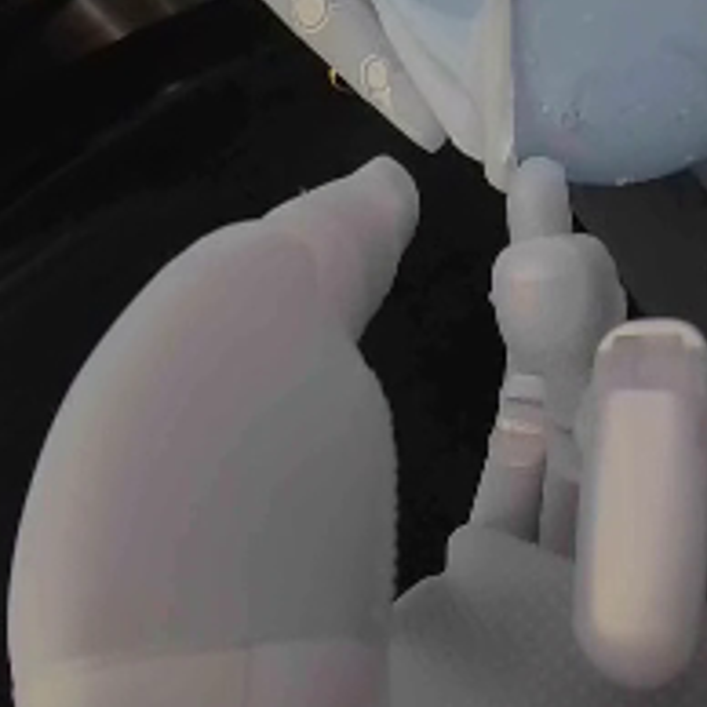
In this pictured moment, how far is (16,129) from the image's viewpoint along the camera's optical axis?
1.066 m

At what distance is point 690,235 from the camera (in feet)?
0.776

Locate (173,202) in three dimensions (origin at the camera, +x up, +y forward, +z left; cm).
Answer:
(23.9, 97.2, 37.3)

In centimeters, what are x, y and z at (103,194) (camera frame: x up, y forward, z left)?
(27.7, 106.2, 58.3)

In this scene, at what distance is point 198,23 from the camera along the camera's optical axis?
110.1cm

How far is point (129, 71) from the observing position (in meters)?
1.104

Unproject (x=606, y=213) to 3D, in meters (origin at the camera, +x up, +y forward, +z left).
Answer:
(0.080, 0.318, -0.180)

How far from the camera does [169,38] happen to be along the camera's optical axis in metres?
1.094

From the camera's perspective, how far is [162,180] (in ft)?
3.316

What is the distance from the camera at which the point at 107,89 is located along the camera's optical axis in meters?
1.109

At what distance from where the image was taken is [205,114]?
1062mm

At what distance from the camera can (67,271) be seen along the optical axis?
39.15 inches
